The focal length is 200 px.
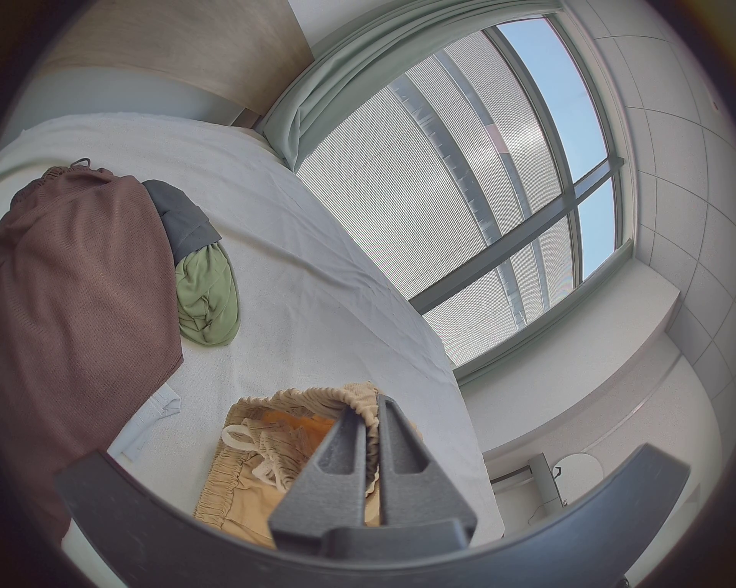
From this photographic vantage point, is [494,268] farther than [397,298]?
Yes

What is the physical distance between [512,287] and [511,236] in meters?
0.444

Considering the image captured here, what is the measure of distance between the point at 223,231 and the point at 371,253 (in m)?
1.073

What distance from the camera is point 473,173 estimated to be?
1.042 metres

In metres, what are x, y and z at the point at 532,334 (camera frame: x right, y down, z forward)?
(1.618, 0.398, 1.564)

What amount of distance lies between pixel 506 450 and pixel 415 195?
2322 mm

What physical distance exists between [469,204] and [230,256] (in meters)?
1.371

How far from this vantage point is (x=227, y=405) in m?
0.181

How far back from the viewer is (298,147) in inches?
31.78

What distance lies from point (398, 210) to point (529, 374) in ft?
6.165

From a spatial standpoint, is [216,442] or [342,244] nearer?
[216,442]

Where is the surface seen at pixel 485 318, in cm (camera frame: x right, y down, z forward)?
(105.7, 21.9, 159.8)

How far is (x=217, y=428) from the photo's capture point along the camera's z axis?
15.6 cm

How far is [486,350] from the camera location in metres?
1.827

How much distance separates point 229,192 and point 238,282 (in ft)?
0.859

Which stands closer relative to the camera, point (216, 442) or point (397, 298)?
point (216, 442)

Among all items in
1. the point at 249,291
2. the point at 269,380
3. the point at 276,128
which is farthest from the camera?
the point at 276,128

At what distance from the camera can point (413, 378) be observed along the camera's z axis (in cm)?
66.7

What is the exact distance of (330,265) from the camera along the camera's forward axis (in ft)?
2.088

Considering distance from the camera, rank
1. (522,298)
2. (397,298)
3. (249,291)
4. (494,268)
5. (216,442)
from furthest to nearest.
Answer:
(522,298)
(494,268)
(397,298)
(249,291)
(216,442)

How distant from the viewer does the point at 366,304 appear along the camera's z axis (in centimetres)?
70.3

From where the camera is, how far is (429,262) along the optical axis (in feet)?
4.636

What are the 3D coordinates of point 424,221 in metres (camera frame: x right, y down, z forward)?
(0.370, -0.478, 1.219)
